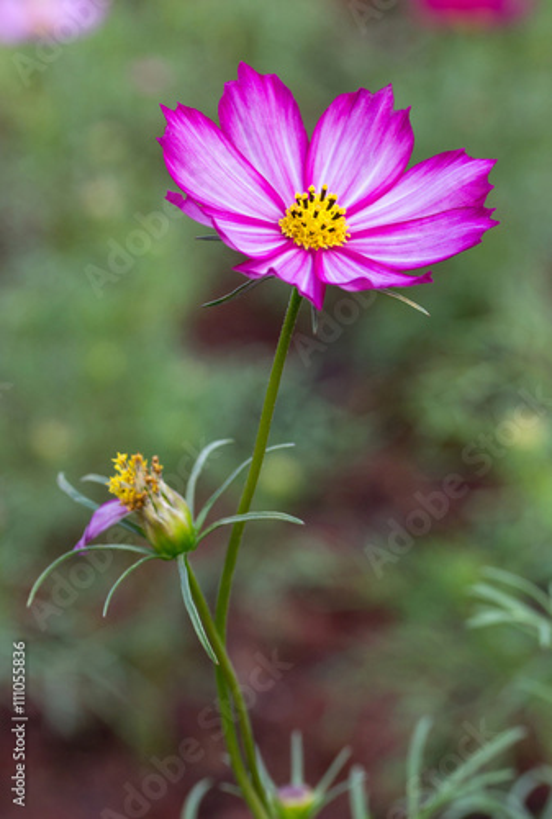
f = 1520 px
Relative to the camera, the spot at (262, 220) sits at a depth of 0.32 m.
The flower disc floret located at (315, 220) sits 0.32 m from the camera.
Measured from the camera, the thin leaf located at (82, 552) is 0.32 m away.
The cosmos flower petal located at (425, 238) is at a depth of 0.31 m.
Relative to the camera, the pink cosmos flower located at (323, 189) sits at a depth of 0.32 m.
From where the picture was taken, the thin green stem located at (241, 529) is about 0.31 m away.
